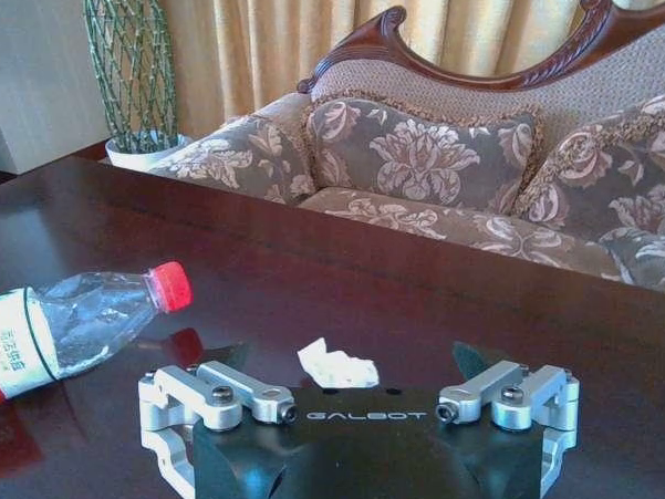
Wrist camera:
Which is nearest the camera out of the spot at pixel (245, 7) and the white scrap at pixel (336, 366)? The white scrap at pixel (336, 366).
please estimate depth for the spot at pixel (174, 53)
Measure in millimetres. 2349 mm.
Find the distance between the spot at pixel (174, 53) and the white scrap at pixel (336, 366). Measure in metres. 2.533 m.
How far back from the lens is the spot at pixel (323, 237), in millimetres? 410 mm.
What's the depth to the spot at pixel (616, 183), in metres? 1.097 m.
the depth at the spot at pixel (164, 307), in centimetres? 29.0 cm.
